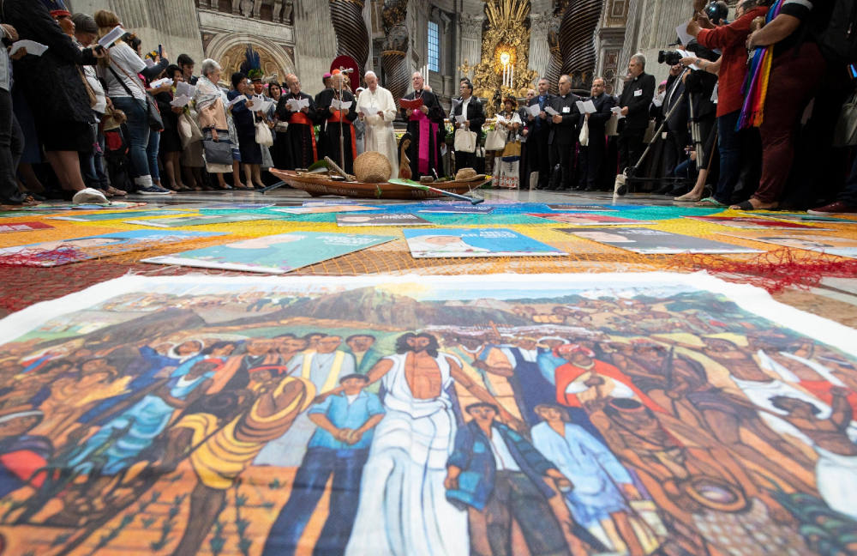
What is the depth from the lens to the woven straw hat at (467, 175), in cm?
276.0
